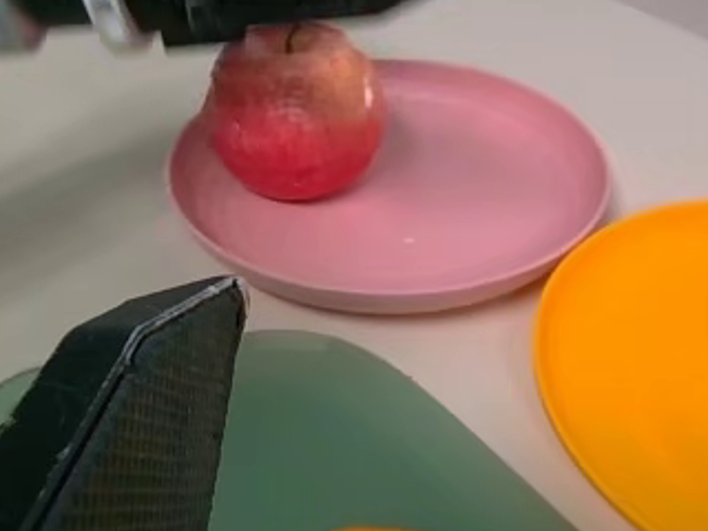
(1) Out of the spot at pixel column 702, row 350 and the spot at pixel column 268, row 228, which one is the farther away?
Solution: the spot at pixel column 268, row 228
(2) The spot at pixel column 337, row 242 — depth? (in centimeters) No need to be exact. Say it as you would aloud.
Solution: thirty-seven centimetres
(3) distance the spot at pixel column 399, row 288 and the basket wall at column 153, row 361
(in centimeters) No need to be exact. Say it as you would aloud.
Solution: not in view
